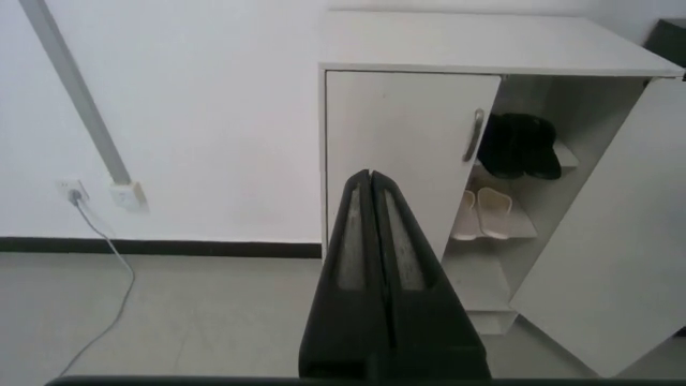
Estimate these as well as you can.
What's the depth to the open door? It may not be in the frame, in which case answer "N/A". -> roughly 0.584 metres
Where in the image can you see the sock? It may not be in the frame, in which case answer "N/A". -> N/A
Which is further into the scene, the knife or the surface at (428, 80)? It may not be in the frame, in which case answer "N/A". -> N/A
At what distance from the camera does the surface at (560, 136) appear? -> roughly 0.669 metres
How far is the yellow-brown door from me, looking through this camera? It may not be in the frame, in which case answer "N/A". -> N/A
